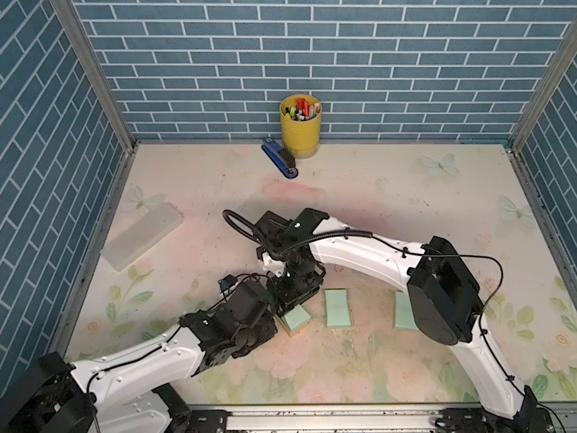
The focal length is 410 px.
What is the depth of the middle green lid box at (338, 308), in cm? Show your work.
Real size: about 8.6 cm
Opposite edges: (338, 287), (338, 328)
Size in the image = 328 - 287 = 41 px
Depth = focal length * real size / size in the image = 410 * 8.6 / 41 = 86.0 cm
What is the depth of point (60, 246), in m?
0.931
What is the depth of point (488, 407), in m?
0.656
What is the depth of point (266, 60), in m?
1.058
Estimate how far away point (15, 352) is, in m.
0.789
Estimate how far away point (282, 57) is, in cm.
105.6
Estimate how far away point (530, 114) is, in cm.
117.5
